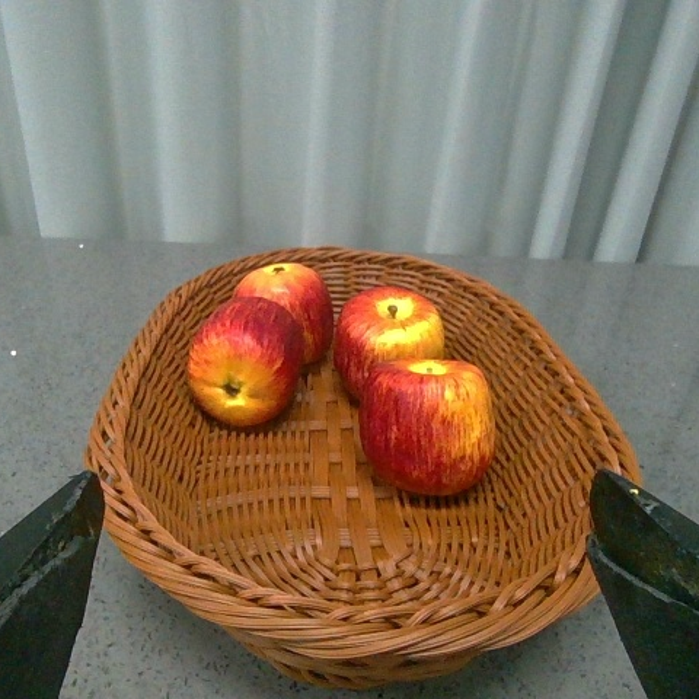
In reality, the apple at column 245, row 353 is 6 centimetres wide.
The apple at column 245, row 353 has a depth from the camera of 31 centimetres.
